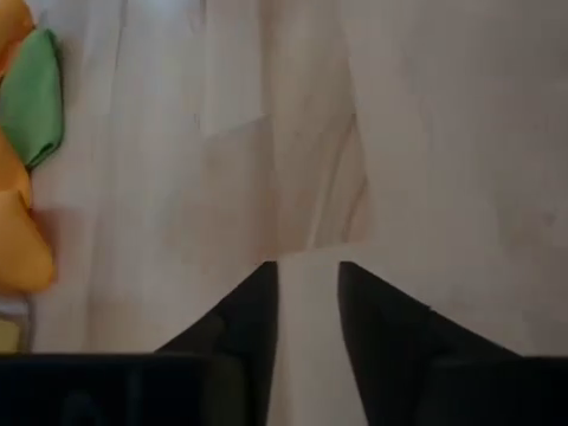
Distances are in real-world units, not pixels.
Prompt: Quick check: how far is pixel 424,279 from pixel 268,99? Reply in plain English.
Response: ~4.9 inches

Prompt: Find out if pixel 268,99 is farther than 5 inches from the camera
Yes or no?
Response: yes

Prompt: how far away is pixel 199,282 from the camera in this shot
Reply in plain English.
Response: Pixel 199,282 sits about 7.8 inches away.

